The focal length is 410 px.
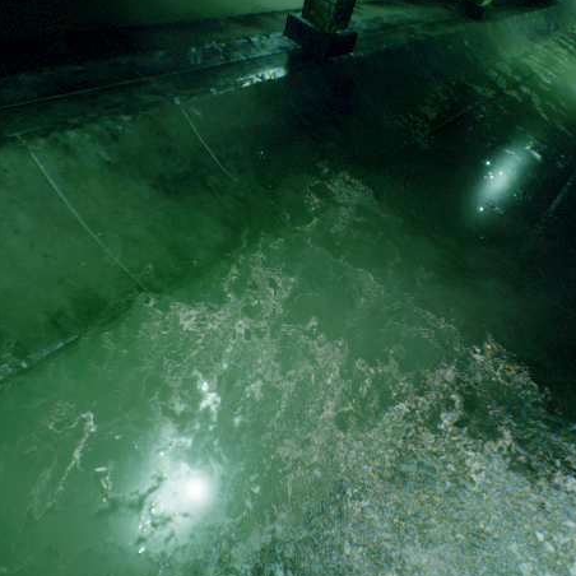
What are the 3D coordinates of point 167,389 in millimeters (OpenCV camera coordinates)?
(-704, 600, 2410)

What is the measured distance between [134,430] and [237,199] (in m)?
1.97

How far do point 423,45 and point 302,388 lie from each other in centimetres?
603

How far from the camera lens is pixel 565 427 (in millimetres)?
2553

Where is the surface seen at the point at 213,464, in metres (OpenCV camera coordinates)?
(-0.40, 0.96, 2.20)

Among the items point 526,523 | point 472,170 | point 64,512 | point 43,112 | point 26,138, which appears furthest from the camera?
point 472,170

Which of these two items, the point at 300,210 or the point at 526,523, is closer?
the point at 526,523

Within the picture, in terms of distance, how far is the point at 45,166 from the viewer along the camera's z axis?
110 inches

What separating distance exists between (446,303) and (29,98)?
3.58 m

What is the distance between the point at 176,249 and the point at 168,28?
12.4ft

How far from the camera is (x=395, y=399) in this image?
2.71m

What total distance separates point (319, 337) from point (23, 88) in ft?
9.36

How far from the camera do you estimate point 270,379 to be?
2.60 metres

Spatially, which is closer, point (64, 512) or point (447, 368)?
point (64, 512)

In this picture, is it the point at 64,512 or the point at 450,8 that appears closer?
the point at 64,512

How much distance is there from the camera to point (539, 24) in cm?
1002

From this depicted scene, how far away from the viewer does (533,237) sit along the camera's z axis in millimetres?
4153

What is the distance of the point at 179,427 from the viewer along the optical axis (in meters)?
2.28

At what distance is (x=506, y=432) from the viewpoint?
8.29 ft

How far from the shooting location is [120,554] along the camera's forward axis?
1.87 m

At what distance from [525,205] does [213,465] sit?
4590mm

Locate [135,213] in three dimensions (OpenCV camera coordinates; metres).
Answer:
(-1.09, -0.53, 3.00)

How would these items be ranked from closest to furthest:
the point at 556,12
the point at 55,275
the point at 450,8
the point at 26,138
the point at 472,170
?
the point at 55,275 → the point at 26,138 → the point at 472,170 → the point at 450,8 → the point at 556,12
